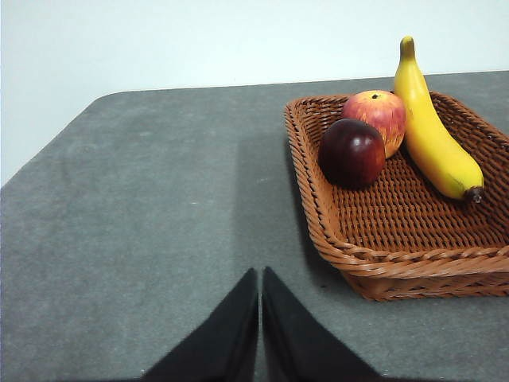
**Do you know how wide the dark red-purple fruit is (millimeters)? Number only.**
61

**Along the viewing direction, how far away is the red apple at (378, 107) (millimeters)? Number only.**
368

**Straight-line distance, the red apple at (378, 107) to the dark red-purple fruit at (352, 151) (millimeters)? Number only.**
72

